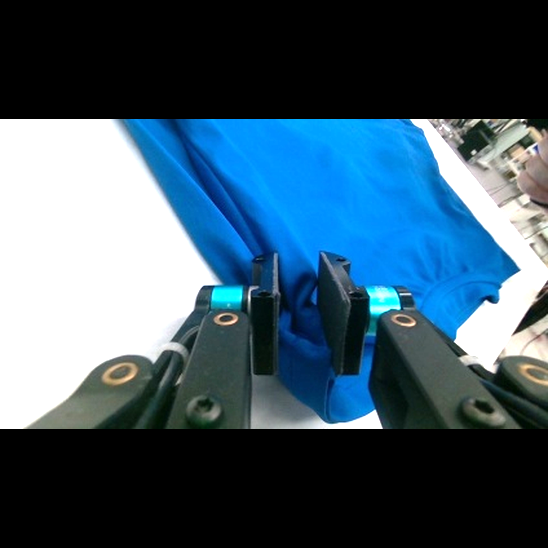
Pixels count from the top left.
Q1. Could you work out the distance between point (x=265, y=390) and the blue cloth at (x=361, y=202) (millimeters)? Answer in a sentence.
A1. Measured point to point, point (x=265, y=390) and the blue cloth at (x=361, y=202) are 152 millimetres apart.

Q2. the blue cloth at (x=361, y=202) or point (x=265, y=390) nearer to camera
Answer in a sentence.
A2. In the comparison between the blue cloth at (x=361, y=202) and point (x=265, y=390), the closer to the camera is point (x=265, y=390).

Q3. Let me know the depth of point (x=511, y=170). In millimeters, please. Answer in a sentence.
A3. The range from the camera to point (x=511, y=170) is 4217 millimetres.

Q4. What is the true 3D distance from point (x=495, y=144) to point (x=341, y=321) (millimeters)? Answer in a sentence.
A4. Point (x=341, y=321) lies at a distance from point (x=495, y=144) of about 5064 millimetres.

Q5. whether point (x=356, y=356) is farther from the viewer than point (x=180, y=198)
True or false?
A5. False

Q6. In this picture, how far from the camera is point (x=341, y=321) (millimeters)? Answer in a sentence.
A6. From the viewpoint of this photo, point (x=341, y=321) is 82 millimetres away.

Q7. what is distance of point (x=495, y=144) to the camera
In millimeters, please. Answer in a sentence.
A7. Measured from the camera, point (x=495, y=144) is 3772 millimetres away.

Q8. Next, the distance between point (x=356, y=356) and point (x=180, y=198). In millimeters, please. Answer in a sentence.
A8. From point (x=356, y=356) to point (x=180, y=198) it is 96 millimetres.

